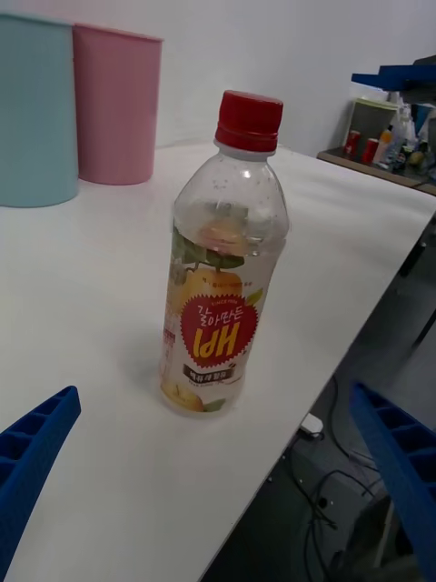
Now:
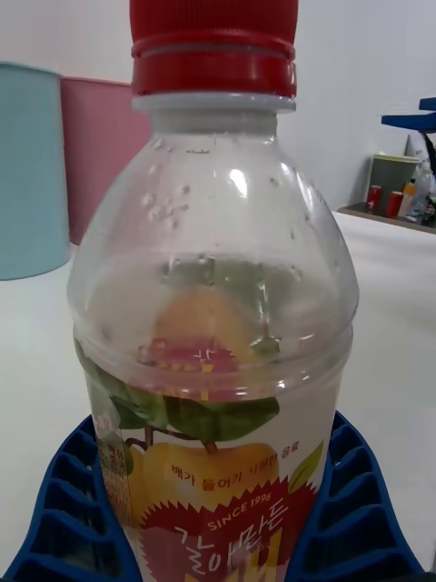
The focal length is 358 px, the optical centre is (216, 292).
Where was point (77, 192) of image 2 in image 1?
[83, 132]
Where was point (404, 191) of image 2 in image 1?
[380, 138]
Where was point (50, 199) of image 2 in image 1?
[65, 140]
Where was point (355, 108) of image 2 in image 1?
[341, 50]
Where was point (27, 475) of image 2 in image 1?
[87, 333]
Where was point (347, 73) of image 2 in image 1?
[335, 11]
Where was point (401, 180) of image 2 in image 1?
[379, 126]
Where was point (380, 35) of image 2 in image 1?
out of view
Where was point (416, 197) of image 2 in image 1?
[391, 145]
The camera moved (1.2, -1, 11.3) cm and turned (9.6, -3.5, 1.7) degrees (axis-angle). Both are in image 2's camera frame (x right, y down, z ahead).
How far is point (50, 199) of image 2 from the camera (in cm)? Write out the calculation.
In image 1: (65, 140)
Lens distortion: small
Corrected for the turn = (65, 140) rotated by (-9.6, 3.5, -1.7) degrees = (94, 213)
Shift in x = 94 − 50 = 44 px
Pixels from centre = 94 − 216 = -122 px
Depth = (focal length × move right − pixels from centre × move ahead) / shift = (358 × 1.2 − (-122) × 11.3) / 44 = (429.6 − (-1378.6)) / 44 = 1808.2 / 44 = 41.1 cm
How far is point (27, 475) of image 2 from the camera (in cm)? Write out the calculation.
In image 1: (87, 333)
Lens distortion: small
Corrected for the turn = (87, 333) rotated by (-9.6, 3.5, -1.7) degrees = (109, 398)
Shift in x = 109 − 27 = 82 px
Pixels from centre = 109 − 216 = -107 px
Depth = (focal length × move right − pixels from centre × move ahead) / shift = (358 × 1.2 − (-107) × 11.3) / 82 = (429.6 − (-1209.1)) / 82 = 1638.7 / 82 = 20.0 cm
